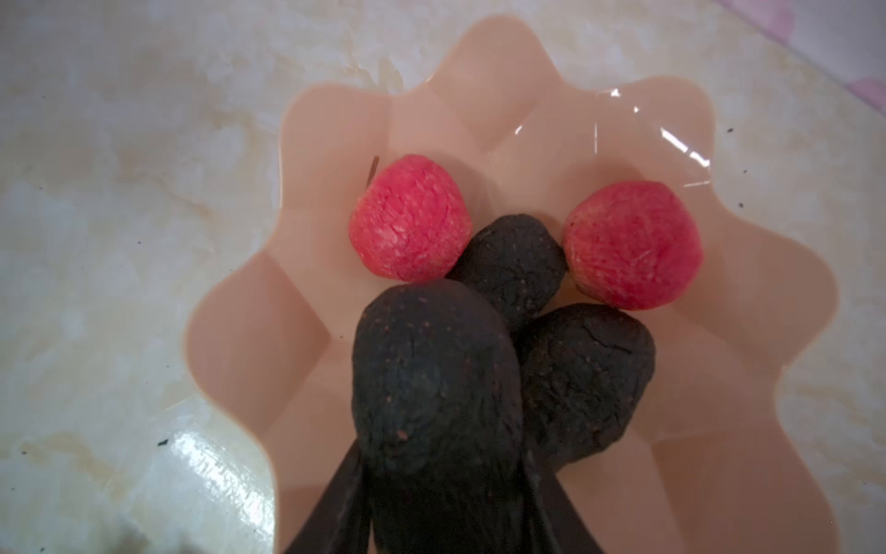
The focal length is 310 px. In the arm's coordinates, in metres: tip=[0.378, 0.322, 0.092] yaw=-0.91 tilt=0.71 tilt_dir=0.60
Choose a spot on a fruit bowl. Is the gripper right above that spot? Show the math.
Fruit bowl: pixel (703, 483)
Spot straight below the gripper: (436, 452)
Error right in the image ≈ 0.122 m
Error up in the image ≈ -0.026 m
Image right, in the arm's axes = (cos(yaw), sin(yaw)) = (cos(-0.91), sin(-0.91)) = (0.614, -0.790)
Image up, in the arm's axes = (-sin(yaw), cos(yaw)) = (0.790, 0.614)
Move = error right × image right + error up × image up = 0.122 × (0.614, -0.790) + (-0.026) × (0.790, 0.614) = (0.054, -0.112) m
Goal = tip + move = (0.378, 0.322) + (0.054, -0.112) = (0.432, 0.210) m
Length of the move = √(0.054² + (-0.112)²) = 0.124 m
Lined up (within 0.02 m)? 0.124 ≥ 0.02, so no
